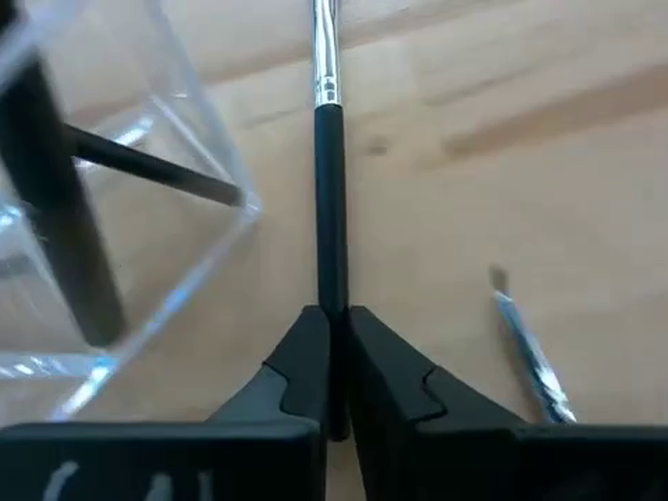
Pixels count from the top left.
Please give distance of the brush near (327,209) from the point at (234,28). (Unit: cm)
5.2 cm
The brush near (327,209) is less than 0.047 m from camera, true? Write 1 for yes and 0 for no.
0
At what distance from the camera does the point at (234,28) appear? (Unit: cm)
10.8 cm
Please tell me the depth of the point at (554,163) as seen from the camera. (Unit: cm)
9.9 cm
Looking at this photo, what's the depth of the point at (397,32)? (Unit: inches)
4.2 in
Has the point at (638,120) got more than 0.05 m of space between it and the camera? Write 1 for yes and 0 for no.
1
